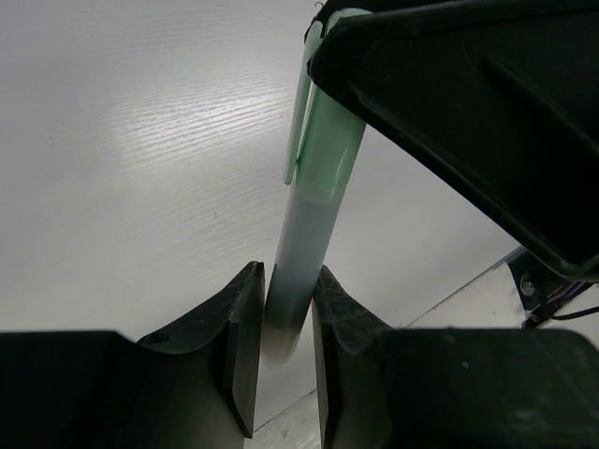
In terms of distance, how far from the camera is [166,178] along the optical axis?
0.31 meters

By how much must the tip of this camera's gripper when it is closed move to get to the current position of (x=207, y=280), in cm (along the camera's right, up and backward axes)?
(-7.5, -2.7, -16.5)

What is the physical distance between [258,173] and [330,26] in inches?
10.41

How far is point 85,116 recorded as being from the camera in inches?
11.19

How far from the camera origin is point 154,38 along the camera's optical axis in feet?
1.03

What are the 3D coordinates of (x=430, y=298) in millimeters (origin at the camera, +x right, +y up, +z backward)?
(149, -80, -425)

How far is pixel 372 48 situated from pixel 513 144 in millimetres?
38

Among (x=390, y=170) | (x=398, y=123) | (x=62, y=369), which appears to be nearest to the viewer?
(x=62, y=369)

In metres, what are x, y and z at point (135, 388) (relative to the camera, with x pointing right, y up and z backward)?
(-0.021, -0.020, -0.046)

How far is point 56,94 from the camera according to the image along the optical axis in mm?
277

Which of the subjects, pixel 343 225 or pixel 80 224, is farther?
pixel 343 225

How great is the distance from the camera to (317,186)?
0.10m

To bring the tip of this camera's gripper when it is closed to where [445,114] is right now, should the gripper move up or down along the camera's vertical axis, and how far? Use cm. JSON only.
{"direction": "up", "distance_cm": 4.1}

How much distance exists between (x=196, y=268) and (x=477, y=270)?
35.2 cm

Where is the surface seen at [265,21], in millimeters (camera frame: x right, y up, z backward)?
(-37, 208, -363)

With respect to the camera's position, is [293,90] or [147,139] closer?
[147,139]

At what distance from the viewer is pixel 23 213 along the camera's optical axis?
0.26 meters

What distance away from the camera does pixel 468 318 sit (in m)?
0.45

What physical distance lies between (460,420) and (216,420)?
5.7 centimetres

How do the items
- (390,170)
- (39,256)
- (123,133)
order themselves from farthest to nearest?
(390,170) → (123,133) → (39,256)

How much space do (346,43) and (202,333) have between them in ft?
0.22

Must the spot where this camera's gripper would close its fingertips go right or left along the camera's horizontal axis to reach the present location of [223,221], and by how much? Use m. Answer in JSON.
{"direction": "left", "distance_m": 0.064}

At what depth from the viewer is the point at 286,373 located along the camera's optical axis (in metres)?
0.34

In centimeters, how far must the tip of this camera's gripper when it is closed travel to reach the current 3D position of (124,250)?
19.3

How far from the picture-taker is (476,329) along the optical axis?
35mm

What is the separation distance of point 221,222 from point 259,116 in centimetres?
11.0

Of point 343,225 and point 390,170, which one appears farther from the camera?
point 390,170
